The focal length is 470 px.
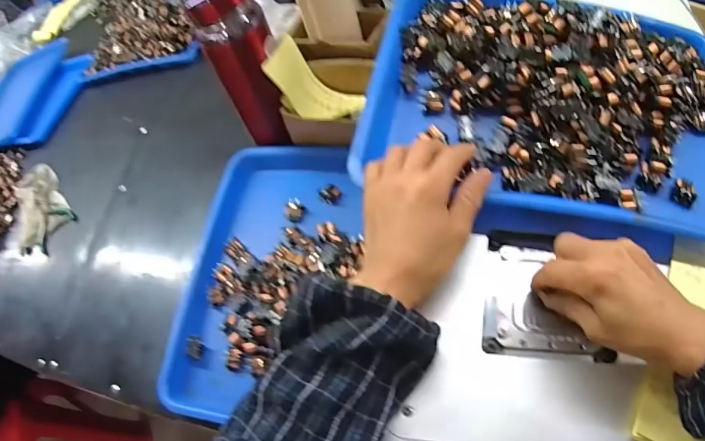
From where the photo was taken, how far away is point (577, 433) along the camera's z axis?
24.3cm

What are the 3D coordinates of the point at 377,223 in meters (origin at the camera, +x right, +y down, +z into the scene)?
(0.016, 0.002, 0.304)

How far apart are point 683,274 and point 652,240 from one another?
0.036 meters

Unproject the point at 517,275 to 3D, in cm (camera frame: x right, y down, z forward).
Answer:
(11.9, 3.8, 32.0)

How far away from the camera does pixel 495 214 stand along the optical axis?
33.5 cm

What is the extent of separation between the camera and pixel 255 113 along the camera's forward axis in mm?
567

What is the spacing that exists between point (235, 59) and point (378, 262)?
328 mm

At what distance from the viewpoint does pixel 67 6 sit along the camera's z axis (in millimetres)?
1194

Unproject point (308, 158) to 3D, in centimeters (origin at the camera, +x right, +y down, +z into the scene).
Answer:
(-5.4, -7.7, 57.3)

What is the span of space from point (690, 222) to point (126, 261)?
2.111 feet

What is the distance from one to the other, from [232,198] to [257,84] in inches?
5.63

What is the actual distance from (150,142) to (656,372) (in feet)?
2.436

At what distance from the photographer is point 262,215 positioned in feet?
1.797

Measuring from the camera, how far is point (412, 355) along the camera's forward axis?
0.280 m

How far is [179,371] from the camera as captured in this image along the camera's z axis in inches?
17.87

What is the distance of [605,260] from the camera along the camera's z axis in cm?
23.6

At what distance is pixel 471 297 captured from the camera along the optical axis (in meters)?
0.316
